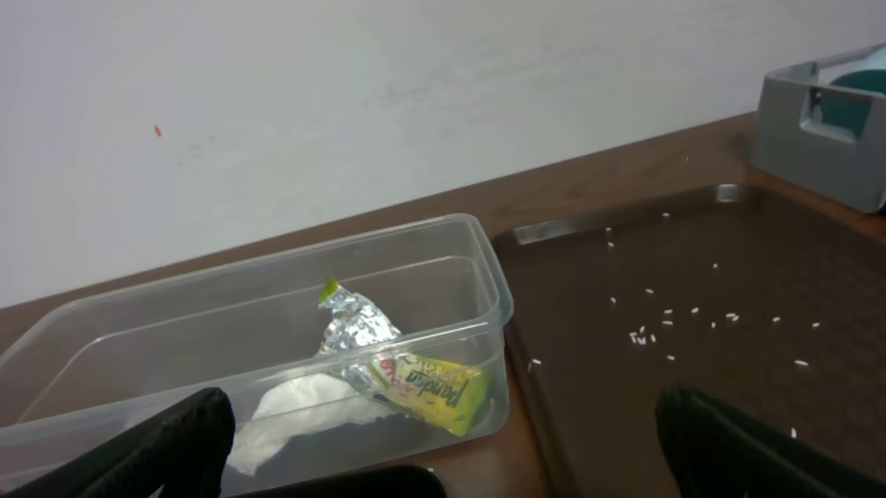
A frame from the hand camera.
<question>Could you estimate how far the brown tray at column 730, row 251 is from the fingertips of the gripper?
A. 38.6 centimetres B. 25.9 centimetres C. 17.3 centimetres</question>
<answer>A. 38.6 centimetres</answer>
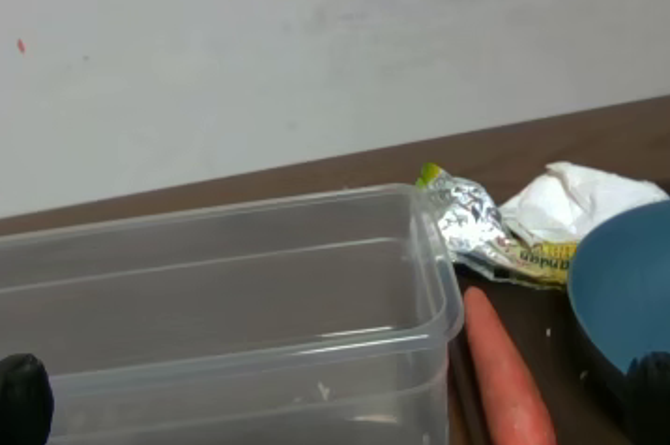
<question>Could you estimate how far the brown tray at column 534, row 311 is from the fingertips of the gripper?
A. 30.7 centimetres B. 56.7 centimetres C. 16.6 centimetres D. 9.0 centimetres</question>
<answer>A. 30.7 centimetres</answer>
